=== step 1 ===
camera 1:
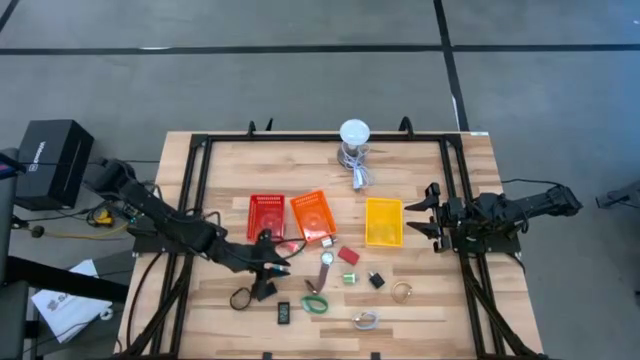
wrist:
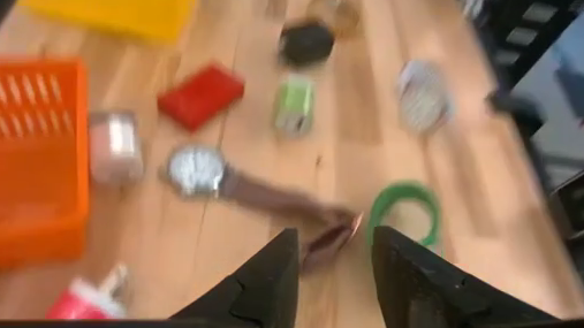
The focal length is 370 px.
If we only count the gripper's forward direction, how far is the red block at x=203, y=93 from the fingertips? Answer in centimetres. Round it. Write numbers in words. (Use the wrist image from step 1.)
Nineteen centimetres

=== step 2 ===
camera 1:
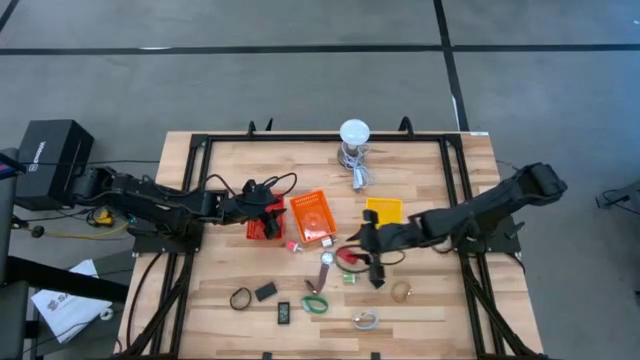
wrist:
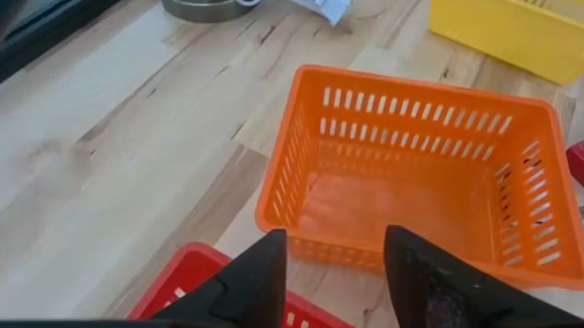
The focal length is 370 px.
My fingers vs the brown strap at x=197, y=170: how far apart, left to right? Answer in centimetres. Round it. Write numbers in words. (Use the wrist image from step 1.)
Eight centimetres left

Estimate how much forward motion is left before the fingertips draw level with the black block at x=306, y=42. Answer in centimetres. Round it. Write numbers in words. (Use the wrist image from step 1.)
Twenty-five centimetres

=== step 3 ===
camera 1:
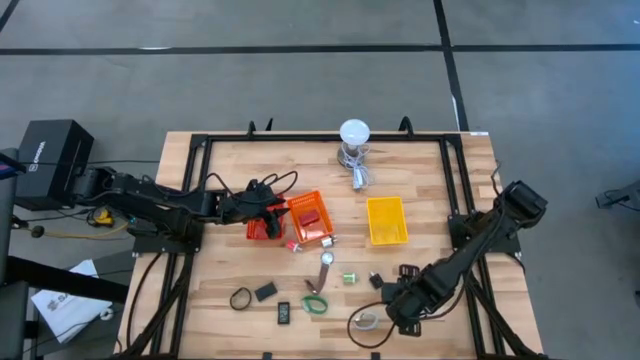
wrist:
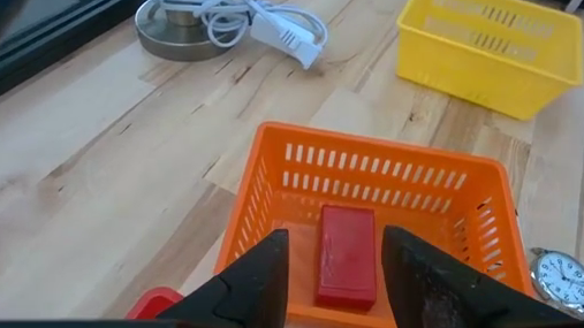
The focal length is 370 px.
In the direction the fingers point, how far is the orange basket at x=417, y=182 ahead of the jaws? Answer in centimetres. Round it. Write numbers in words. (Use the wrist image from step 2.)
Fourteen centimetres

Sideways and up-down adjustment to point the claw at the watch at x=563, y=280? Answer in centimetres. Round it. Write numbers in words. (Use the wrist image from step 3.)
Sixteen centimetres right; nine centimetres down

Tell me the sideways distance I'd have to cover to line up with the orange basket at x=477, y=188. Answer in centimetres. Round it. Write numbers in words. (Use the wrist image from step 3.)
Ten centimetres right

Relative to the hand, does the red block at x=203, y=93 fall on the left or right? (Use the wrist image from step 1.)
Left

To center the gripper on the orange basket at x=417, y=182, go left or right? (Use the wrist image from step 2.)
Right

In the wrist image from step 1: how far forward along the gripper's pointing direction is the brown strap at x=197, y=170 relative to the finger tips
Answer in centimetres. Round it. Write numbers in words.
Fourteen centimetres

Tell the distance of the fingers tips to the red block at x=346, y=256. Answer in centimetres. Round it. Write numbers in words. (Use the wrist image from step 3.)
Twelve centimetres

